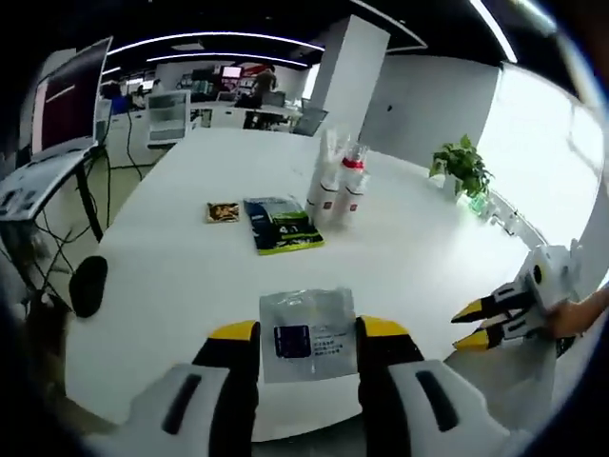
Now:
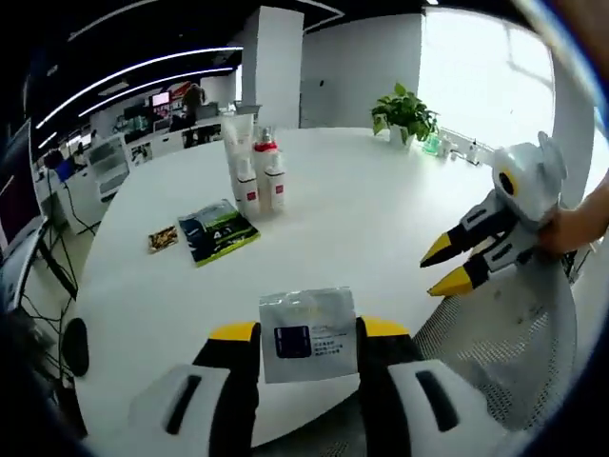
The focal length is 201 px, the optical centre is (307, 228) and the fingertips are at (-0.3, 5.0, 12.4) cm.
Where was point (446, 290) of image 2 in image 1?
[467, 346]
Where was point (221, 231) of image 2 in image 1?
[287, 227]
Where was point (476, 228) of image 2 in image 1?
[503, 302]
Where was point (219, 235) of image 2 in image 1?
[285, 230]
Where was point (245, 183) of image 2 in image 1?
[327, 191]
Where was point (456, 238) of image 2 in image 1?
[486, 306]
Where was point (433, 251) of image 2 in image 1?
[465, 312]
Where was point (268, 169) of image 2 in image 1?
[351, 187]
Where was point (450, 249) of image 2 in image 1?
[478, 314]
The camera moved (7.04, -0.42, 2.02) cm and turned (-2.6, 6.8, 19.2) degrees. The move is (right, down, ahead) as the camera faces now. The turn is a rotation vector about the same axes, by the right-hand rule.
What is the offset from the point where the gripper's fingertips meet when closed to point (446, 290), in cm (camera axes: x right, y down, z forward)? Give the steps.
Match in image 1: (467, 346)
Lens distortion: too large to triangulate
Depth ≈ 15.1 cm
Right of the camera ≈ 13.2 cm
Down from the camera ≈ 5.9 cm
From the fingertips = (right, down, depth) - fingertips = (13.2, 5.9, 15.1) - (-0.3, 5.0, 12.4) = (13.5, 0.9, 2.7) cm
Between the fingers? no
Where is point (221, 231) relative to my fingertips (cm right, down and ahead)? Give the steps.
Match in image 1: (287, 227)
Lens distortion: too large to triangulate
Depth ≈ 31.7 cm
Right of the camera ≈ -14.6 cm
Down from the camera ≈ 0.6 cm
From the fingertips = (right, down, depth) - fingertips = (-14.6, 0.6, 31.7) - (-0.3, 5.0, 12.4) = (-14.3, -4.4, 19.3) cm
Between the fingers? no
